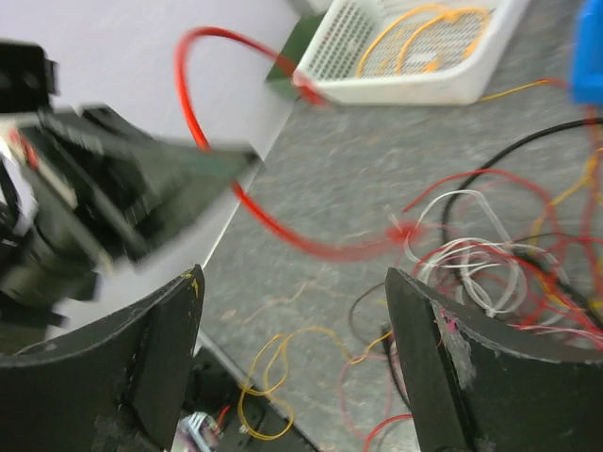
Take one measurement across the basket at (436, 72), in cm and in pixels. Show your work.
True size ≈ 32.7 cm
Edges: (305, 52), (502, 52)
Size in pixels = 502 - 305 = 197 px
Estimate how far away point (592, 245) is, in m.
0.37
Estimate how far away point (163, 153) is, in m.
0.20
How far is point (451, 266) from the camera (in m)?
0.43
